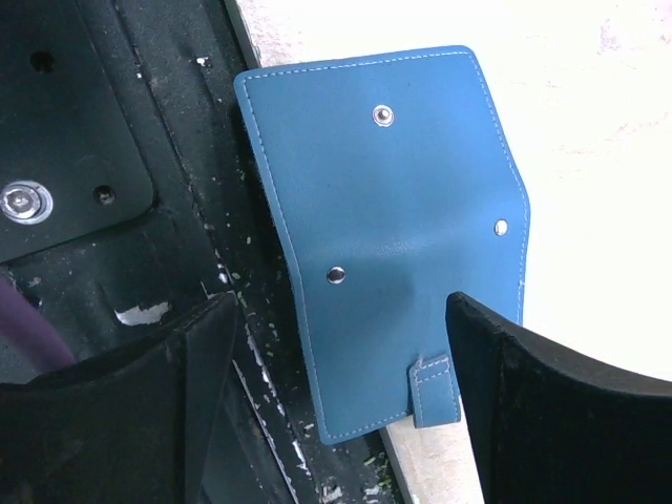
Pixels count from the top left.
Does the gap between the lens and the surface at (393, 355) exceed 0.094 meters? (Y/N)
Y.
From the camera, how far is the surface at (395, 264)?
~15.6 centimeters.
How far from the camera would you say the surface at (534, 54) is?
~19.4 centimeters.
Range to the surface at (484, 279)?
~17.2 centimeters.
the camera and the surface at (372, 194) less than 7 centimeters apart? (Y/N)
N.
